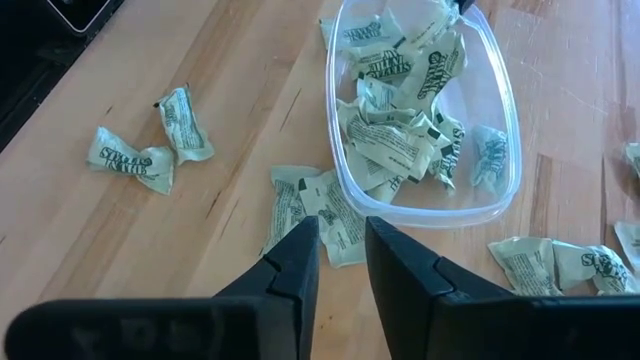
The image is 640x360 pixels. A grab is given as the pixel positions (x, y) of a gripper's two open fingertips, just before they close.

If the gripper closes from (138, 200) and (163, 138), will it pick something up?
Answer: No

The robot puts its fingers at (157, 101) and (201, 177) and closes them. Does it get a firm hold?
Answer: Yes

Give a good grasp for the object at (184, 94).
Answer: [[73, 161], [202, 94]]

